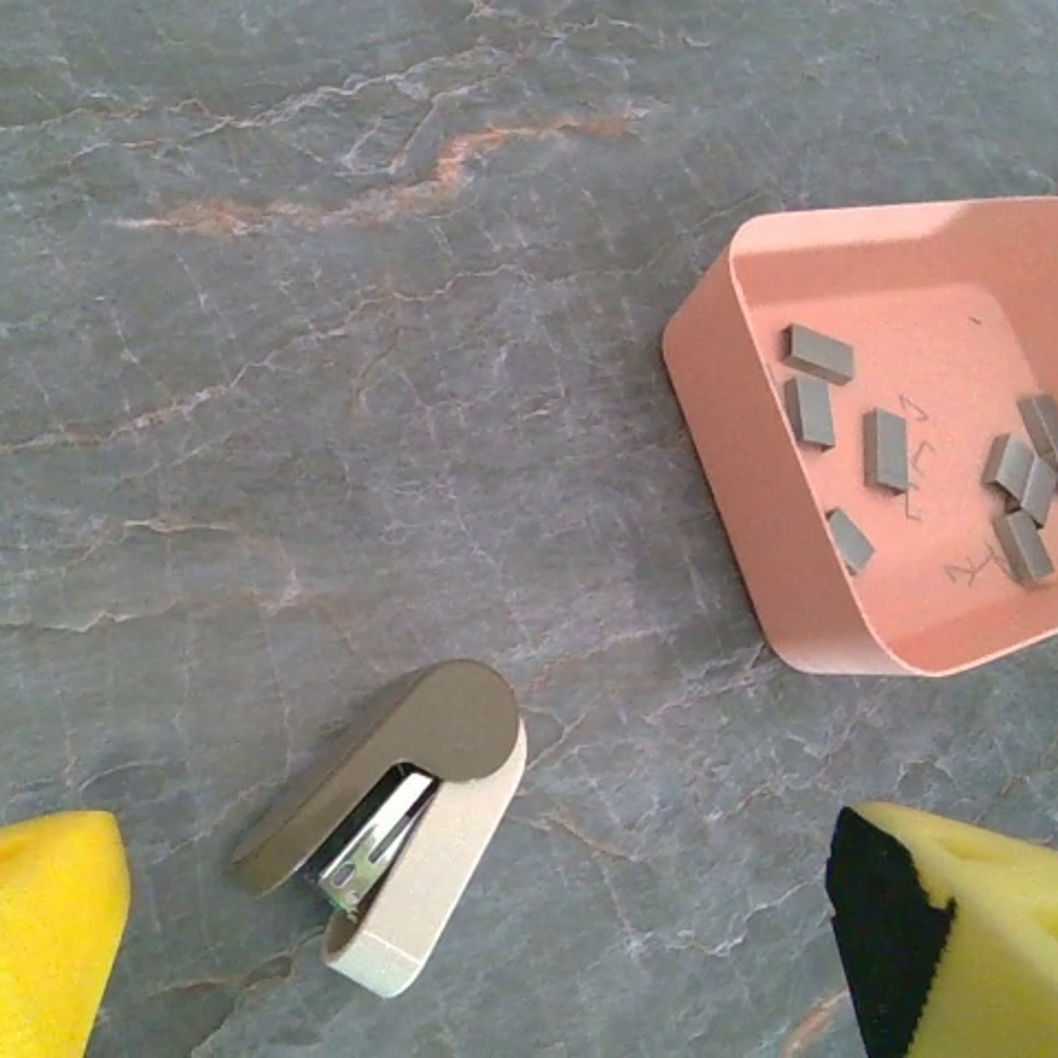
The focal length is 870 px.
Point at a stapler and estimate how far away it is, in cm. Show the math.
Pixel: (389, 825)
Opposite edges: (333, 903), (517, 707)
Size in the image = √((517 - 333)² + (903 - 707)²) = 269 px
True size ≈ 5.4 cm
Depth = focal length × true size / size in the image = 870 × 5.4 / 269 = 17.5 cm
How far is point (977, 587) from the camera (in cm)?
28.6
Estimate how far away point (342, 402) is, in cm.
22.4
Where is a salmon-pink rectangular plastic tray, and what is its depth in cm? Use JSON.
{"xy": [970, 307], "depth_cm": 32.7}
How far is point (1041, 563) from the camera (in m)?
0.293
